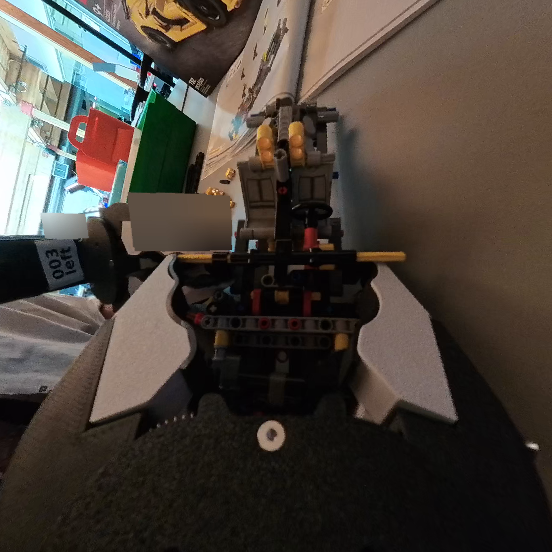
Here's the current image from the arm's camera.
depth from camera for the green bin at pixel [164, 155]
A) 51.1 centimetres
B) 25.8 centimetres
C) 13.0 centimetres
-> A)
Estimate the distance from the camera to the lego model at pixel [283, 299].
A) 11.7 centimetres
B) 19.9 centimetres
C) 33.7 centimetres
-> A)
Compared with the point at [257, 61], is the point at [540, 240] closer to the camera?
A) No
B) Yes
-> B)
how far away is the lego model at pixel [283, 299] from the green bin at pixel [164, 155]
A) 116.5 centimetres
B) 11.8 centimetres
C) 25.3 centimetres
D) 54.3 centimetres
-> D)
